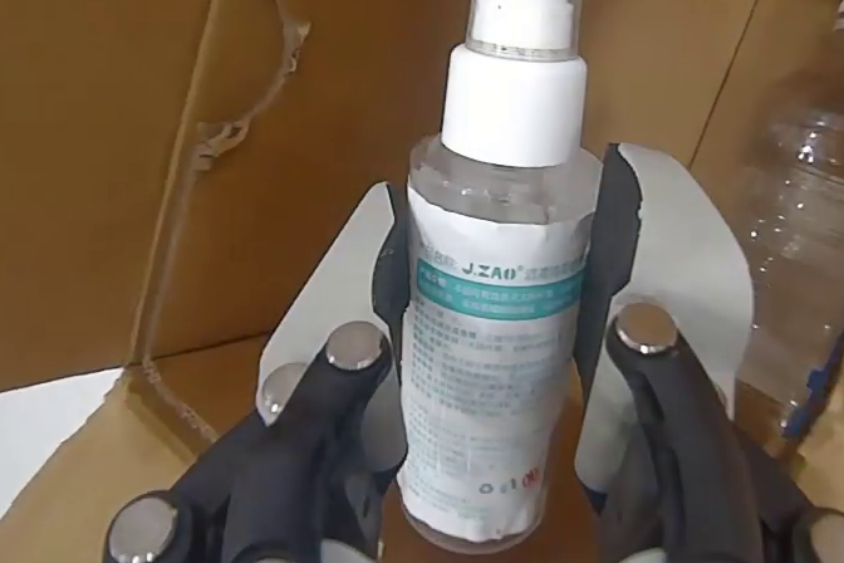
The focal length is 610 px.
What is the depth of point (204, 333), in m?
0.228
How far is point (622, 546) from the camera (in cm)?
7.4
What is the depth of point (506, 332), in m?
0.117
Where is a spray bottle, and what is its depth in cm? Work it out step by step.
Location: (504, 187)
Edge pixels: (410, 209), (589, 228)
Apparent span = sqrt((589 - 410)^2 + (228 - 209)^2) = 180 px
True span ≈ 3.4 cm
Distance = focal length * true span / apparent span = 610 * 3.4 / 180 = 11.5 cm
